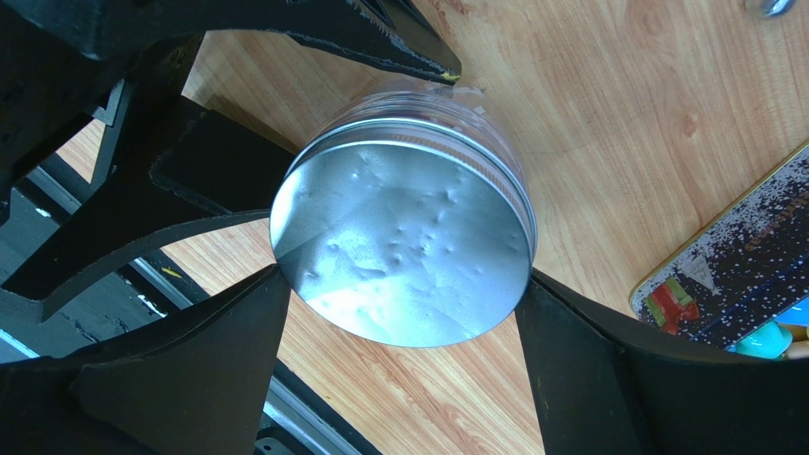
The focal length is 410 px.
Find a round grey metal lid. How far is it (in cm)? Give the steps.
Location: (397, 232)
Edges: (276, 199), (523, 291)
Span in pixels = sqrt((523 - 276)^2 + (291 - 199)^2) = 264 px
Real span: about 7.8 cm
Depth = focal length * real span / span in pixels = 410 * 7.8 / 264 = 12.1 cm
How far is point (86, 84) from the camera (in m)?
0.095
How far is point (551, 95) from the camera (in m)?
0.168
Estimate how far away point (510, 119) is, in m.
0.175
